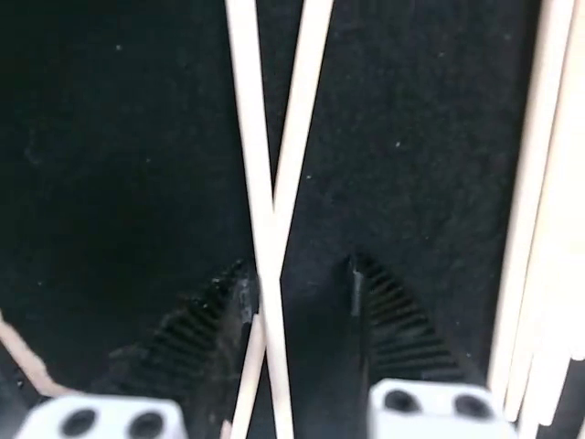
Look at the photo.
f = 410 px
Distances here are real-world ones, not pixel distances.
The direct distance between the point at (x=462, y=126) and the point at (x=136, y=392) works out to 9.2 centimetres.
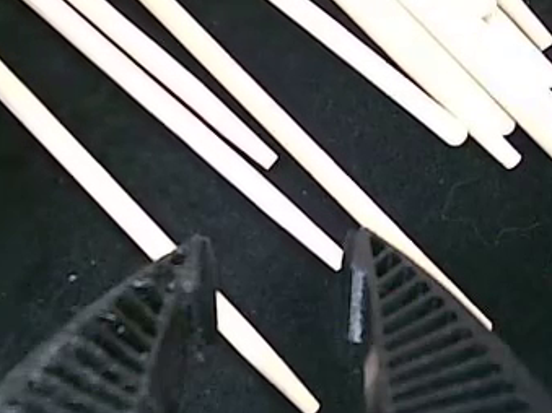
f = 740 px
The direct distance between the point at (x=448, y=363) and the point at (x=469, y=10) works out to 10.5 centimetres.
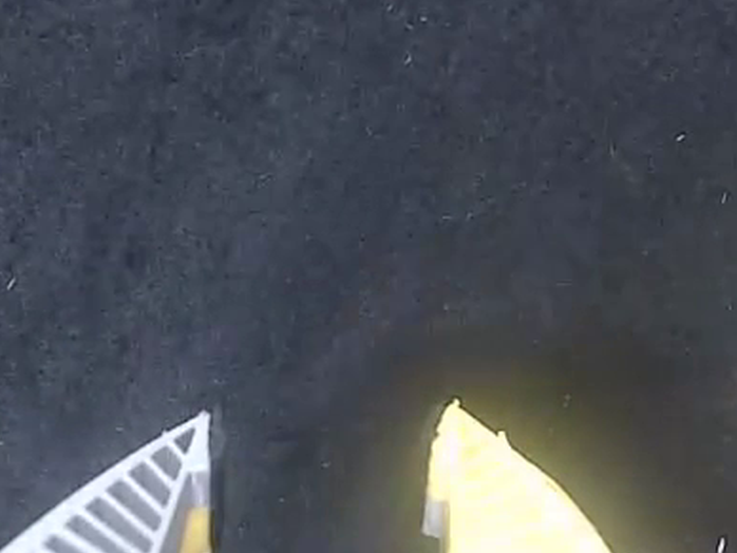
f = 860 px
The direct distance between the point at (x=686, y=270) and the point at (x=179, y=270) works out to 11.8 centimetres.
